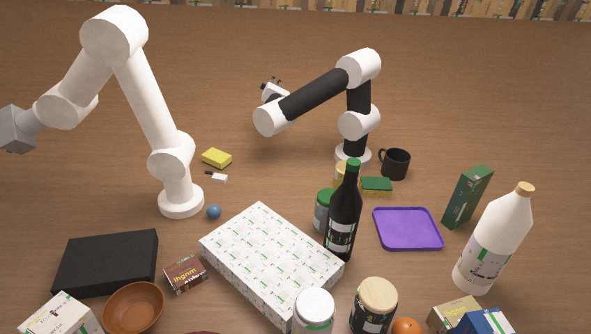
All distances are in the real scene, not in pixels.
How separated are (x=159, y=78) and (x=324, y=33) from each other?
121.4 centimetres

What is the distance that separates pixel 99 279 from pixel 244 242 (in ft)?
1.07

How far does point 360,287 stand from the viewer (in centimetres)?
69.8

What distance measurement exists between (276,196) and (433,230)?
1.541 feet

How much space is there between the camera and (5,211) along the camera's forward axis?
0.98m

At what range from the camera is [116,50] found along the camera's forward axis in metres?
0.70

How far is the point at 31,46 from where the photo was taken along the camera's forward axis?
76.54 inches

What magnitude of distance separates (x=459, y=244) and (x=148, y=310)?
0.81 m

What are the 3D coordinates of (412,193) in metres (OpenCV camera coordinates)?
(0.378, 0.084, 1.125)

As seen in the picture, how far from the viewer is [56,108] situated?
0.84 m

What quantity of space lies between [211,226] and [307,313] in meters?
0.43

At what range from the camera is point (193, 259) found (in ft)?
2.78

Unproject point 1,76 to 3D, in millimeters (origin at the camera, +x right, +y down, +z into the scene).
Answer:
(-1378, -427, 1641)

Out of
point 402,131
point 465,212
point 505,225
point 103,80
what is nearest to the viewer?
point 505,225

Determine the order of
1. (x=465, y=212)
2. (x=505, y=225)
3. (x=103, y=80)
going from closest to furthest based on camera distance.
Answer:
(x=505, y=225) < (x=103, y=80) < (x=465, y=212)

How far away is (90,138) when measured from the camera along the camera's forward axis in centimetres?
127.8

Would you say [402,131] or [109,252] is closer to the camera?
[109,252]

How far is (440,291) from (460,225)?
256 mm

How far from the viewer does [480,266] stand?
78.4cm

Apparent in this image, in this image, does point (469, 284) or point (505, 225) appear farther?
point (469, 284)

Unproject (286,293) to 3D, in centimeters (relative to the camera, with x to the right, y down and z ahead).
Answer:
(-1.9, 27.5, 75.5)

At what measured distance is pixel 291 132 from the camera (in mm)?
1376

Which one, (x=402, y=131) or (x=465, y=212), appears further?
(x=402, y=131)
